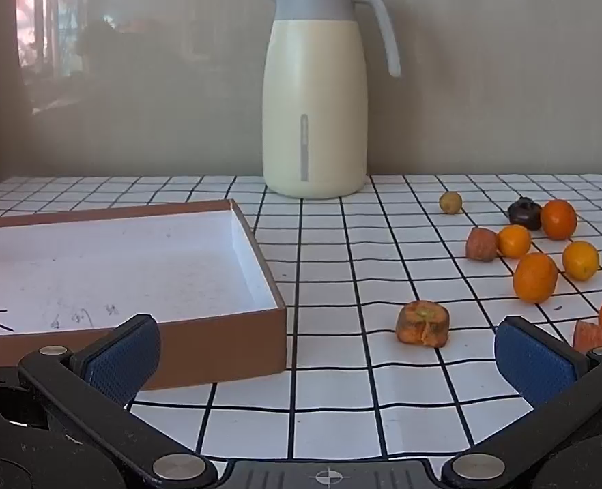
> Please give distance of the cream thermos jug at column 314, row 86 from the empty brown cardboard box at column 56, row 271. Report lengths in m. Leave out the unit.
0.354
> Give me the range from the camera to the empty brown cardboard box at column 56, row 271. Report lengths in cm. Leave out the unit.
43.5
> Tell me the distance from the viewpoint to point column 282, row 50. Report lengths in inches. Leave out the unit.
23.0
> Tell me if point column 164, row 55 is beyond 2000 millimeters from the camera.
no
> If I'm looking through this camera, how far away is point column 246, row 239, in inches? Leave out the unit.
16.3
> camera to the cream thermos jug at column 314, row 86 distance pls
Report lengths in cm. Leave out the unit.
58.2
